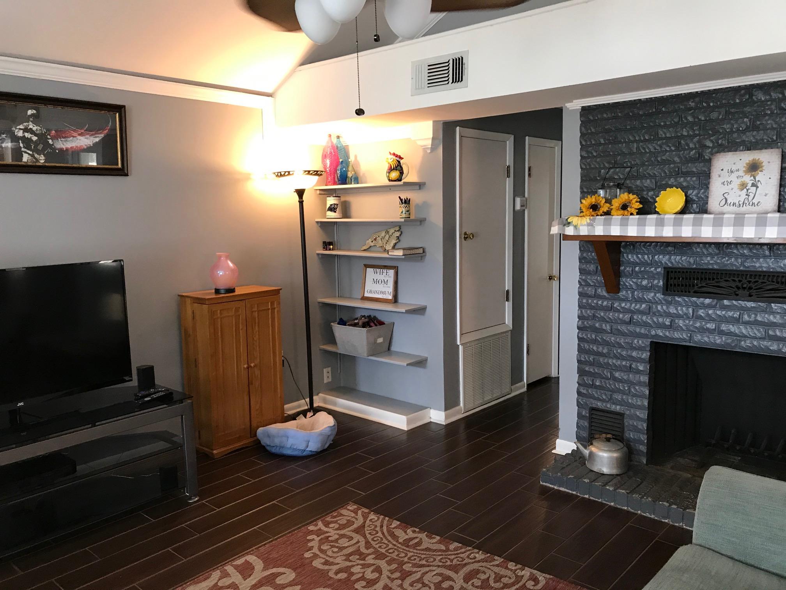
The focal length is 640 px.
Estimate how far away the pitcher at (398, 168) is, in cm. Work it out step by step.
Opposite edges: (395, 152), (395, 181)
Real span ≈ 20.3 cm
Span in pixels = 181 − 152 = 29 px
Depth = focal length × real span ÷ span in pixels = 640 × 20.3 ÷ 29 = 448.0 cm
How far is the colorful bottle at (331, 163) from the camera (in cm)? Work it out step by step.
Opposite edges: (328, 134), (334, 185)
Real span ≈ 38.9 cm
Span in pixels = √((334 − 328)² + (185 − 134)²) = 51 px
Depth = focal length × real span ÷ span in pixels = 640 × 38.9 ÷ 51 = 488.2 cm
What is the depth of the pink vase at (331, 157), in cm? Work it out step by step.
Opposite edges: (328, 134), (336, 185)
Real span ≈ 39.2 cm
Span in pixels = √((336 − 328)² + (185 − 134)²) = 52 px
Depth = focal length × real span ÷ span in pixels = 640 × 39.2 ÷ 52 = 482.5 cm
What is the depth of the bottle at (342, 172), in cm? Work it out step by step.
Opposite edges: (343, 160), (341, 184)
Real span ≈ 18.3 cm
Span in pixels = √((343 − 341)² + (184 − 160)²) = 24 px
Depth = focal length × real span ÷ span in pixels = 640 × 18.3 ÷ 24 = 488.0 cm
